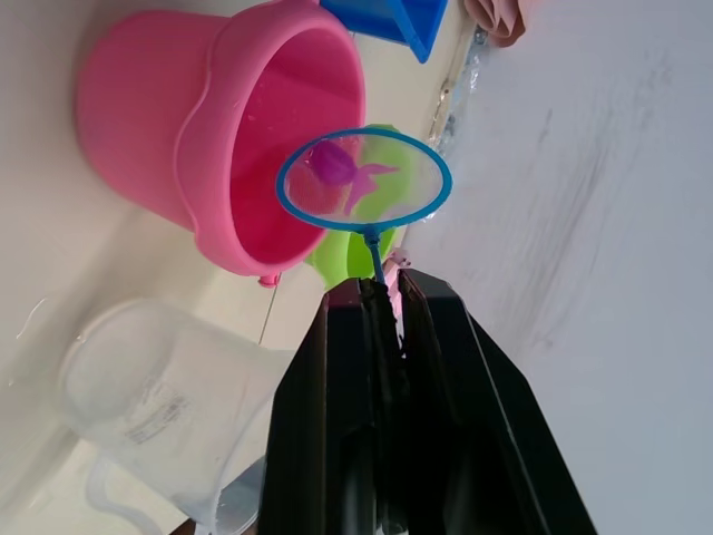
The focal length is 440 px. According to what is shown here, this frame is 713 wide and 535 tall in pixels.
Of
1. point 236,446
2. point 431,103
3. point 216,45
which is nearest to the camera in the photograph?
point 216,45

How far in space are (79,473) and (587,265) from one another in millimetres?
684

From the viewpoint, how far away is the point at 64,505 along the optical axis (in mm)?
291

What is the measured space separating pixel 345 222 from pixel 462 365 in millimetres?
116

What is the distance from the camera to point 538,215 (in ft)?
2.310

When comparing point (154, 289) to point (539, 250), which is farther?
point (539, 250)

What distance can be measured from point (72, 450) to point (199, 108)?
0.250 metres

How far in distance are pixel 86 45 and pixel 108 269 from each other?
120 millimetres

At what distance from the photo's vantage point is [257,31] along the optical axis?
154 millimetres

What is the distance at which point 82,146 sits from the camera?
21.2 cm

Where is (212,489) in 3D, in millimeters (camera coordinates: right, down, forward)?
(-73, 112, 217)

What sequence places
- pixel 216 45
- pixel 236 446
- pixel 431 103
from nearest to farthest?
pixel 216 45 → pixel 236 446 → pixel 431 103

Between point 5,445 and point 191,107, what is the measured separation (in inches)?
8.66

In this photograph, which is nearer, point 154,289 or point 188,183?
point 188,183

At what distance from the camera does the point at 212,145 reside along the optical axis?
15.9 cm

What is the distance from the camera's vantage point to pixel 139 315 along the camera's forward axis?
0.885 feet

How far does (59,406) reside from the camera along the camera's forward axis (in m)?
0.258

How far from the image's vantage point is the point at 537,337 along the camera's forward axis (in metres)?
0.712

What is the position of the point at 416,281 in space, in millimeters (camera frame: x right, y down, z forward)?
(11, 3, 83)

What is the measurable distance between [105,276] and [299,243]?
0.412ft

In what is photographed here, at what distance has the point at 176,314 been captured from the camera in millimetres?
279

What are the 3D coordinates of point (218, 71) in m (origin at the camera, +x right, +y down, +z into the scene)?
(-0.050, -0.070, 0.155)

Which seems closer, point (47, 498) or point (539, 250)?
point (47, 498)
